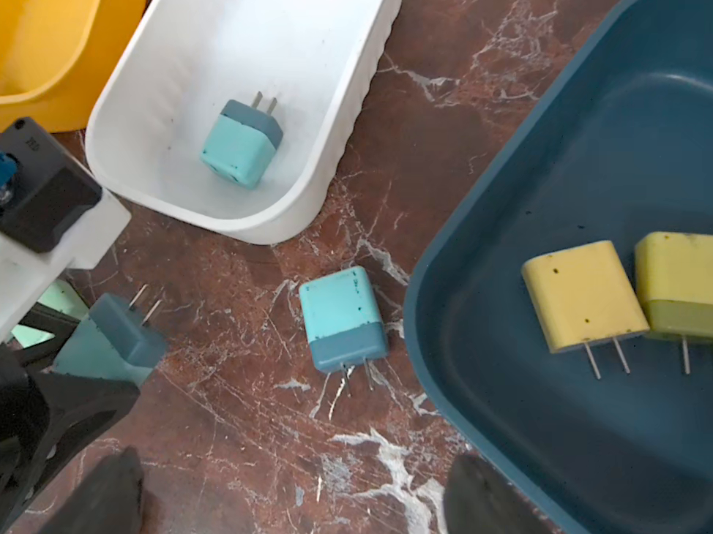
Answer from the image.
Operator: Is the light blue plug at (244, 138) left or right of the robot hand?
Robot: Left, that's it.
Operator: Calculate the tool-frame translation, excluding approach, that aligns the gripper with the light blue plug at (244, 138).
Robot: It's 3.3 centimeters left and 2.8 centimeters down.
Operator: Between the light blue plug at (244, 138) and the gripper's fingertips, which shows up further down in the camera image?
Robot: In the camera image, the gripper's fingertips appear further down.
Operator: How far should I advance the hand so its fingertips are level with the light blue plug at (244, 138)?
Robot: 24.8 centimeters or so.
